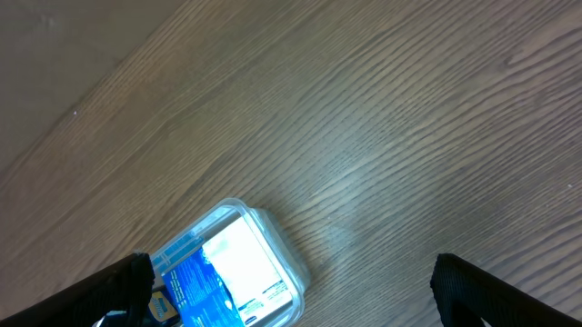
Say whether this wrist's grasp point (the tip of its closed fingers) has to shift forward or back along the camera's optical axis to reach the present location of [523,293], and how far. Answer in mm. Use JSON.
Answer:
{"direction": "back", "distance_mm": 29}

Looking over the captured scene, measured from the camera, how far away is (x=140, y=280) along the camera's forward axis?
9.0 centimetres

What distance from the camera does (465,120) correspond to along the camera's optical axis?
329 millimetres

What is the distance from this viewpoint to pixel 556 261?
0.289 m

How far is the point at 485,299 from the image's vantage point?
69 millimetres

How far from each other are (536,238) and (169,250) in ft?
1.362

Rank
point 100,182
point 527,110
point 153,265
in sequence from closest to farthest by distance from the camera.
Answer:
point 527,110, point 153,265, point 100,182

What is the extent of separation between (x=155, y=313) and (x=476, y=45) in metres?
0.496

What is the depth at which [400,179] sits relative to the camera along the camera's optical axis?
342 mm

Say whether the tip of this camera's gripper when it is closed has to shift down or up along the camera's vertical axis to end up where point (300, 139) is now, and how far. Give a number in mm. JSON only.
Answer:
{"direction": "up", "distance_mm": 65}

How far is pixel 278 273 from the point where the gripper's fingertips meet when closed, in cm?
24.8

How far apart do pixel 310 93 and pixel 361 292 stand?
253 millimetres

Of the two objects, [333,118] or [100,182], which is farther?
[100,182]

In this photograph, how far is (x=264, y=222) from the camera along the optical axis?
35.0 centimetres

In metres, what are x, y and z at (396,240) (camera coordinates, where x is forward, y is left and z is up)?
(0.335, -0.124, -0.089)

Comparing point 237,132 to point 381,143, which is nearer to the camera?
point 381,143

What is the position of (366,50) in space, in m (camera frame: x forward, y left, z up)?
(0.372, -0.099, 0.142)

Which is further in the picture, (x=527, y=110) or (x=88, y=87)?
(x=88, y=87)

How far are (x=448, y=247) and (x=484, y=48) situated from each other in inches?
8.95

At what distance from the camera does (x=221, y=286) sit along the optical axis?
35.0cm

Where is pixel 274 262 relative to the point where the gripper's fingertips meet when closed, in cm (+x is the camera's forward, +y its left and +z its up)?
(23.4, 1.6, -7.6)

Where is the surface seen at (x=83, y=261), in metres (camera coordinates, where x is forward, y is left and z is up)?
(0.469, 0.330, -0.159)

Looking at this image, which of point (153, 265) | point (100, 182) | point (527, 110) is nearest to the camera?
point (527, 110)

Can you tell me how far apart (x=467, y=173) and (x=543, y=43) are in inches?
6.35

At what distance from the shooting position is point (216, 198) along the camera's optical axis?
0.411 m

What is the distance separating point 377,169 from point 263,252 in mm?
165

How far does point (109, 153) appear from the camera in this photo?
0.480 meters
